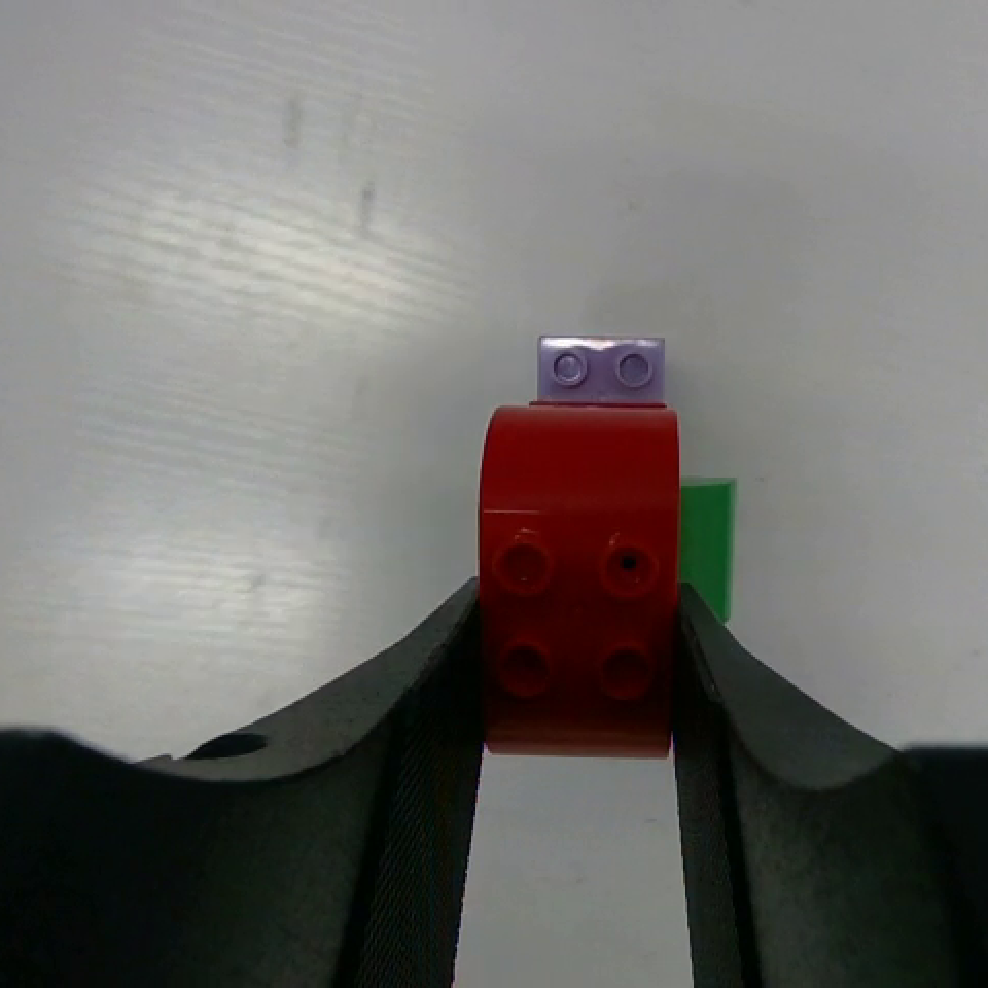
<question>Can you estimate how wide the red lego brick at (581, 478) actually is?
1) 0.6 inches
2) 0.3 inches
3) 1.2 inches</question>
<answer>3)</answer>
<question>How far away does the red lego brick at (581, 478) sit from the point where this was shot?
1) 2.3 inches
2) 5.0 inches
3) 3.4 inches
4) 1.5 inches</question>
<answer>2)</answer>
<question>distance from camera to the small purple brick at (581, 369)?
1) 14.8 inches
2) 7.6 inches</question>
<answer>2)</answer>
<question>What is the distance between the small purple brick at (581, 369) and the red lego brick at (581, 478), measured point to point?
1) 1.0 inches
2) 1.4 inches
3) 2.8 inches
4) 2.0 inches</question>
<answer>3)</answer>
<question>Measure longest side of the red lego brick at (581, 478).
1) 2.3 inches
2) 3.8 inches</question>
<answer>1)</answer>
